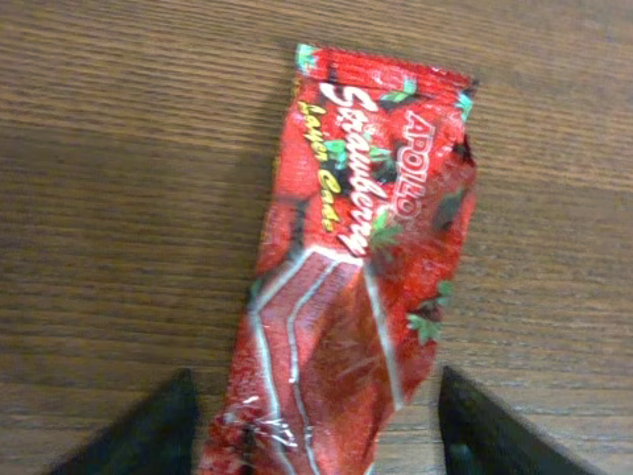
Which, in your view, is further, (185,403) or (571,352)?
(571,352)

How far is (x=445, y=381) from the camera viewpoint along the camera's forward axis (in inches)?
3.48

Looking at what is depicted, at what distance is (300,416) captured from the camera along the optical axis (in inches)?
4.13

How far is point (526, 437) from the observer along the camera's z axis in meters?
0.063

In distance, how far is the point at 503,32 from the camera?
0.519 ft

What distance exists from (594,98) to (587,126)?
13 millimetres

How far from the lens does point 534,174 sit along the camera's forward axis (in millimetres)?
147

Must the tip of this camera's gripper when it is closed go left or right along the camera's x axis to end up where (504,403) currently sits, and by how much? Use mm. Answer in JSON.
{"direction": "right", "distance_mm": 56}

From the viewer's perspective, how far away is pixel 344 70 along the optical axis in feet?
0.406

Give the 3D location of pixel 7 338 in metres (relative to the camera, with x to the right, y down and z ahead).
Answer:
(-0.078, 0.026, 0.108)

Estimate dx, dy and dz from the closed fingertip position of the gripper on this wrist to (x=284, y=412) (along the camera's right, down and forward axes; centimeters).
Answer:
(-0.8, 0.9, 0.9)

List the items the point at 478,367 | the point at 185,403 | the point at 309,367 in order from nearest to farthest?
the point at 185,403, the point at 309,367, the point at 478,367

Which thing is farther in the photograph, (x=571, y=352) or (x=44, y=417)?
(x=571, y=352)

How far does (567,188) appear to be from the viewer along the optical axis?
0.485 ft

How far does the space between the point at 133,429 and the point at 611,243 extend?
15.5 centimetres

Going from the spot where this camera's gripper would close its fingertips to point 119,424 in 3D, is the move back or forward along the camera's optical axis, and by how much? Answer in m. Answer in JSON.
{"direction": "back", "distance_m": 0.027}

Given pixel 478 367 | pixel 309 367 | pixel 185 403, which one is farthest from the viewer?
pixel 478 367

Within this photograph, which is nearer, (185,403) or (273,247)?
(185,403)

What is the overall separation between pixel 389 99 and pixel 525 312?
78mm

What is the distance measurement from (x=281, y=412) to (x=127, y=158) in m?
0.082

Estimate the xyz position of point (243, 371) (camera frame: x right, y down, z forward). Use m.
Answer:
(-0.018, 0.033, 0.105)

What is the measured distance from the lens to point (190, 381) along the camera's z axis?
3.52 inches

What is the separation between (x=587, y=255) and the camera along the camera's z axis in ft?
0.469

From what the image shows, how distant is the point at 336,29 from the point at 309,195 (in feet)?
0.222

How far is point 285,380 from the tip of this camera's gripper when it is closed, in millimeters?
13

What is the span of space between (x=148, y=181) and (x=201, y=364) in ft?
0.176

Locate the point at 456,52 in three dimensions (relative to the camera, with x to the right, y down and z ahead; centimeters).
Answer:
(5.0, -6.6, 15.2)
